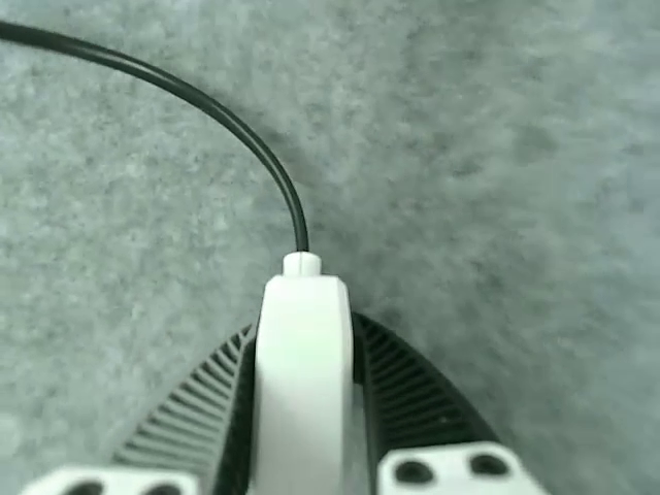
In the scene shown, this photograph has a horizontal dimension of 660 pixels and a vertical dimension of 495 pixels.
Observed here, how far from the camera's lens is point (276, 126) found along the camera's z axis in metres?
0.136

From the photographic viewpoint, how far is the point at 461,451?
0.252 ft

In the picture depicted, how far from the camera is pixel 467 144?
5.23 inches

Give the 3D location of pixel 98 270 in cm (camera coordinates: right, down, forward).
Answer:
(-6.5, 0.8, 13.7)

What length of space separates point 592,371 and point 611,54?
8.9 cm

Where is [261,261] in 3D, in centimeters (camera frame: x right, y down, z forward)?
(-1.7, 0.6, 13.6)

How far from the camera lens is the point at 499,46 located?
13.3 cm

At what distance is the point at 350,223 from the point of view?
13.4cm

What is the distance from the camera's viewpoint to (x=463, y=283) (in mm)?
132

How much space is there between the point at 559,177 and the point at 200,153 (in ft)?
0.335

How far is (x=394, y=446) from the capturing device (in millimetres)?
80

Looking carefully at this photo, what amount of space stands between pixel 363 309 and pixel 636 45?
10.7 centimetres

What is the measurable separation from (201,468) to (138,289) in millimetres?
73

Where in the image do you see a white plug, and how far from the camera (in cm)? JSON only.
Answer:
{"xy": [301, 361], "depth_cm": 10.1}

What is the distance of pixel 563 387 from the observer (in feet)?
0.429
